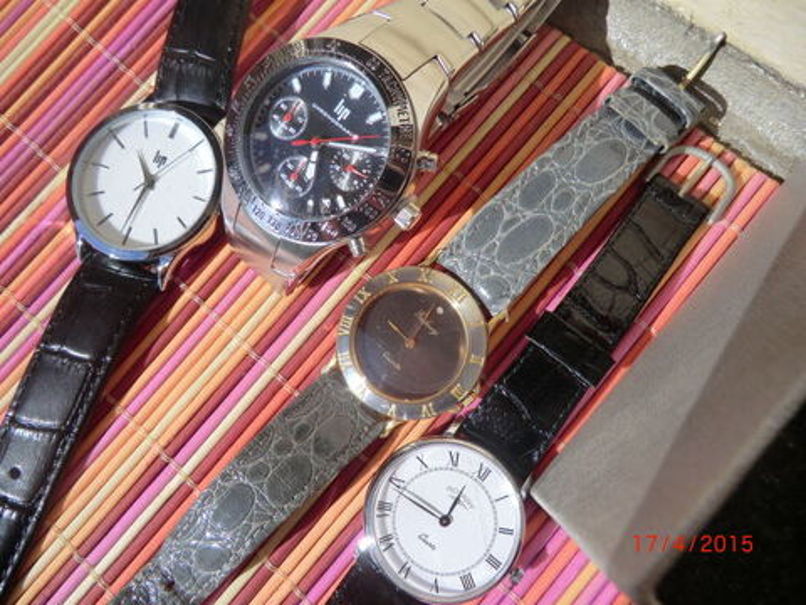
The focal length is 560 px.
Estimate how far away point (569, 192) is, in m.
0.128
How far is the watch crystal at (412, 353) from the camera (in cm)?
12.7
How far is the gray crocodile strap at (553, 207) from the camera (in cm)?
13.2
